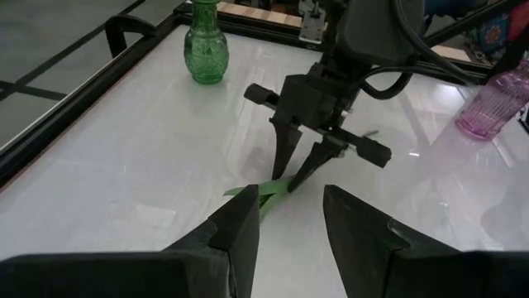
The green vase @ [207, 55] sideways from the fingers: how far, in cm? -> Estimate: 10.7 centimetres to the left.
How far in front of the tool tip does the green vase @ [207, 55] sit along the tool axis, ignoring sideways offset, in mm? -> 354 millimetres ahead.
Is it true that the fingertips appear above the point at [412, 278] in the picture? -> Yes.
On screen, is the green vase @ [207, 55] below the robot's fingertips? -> No.
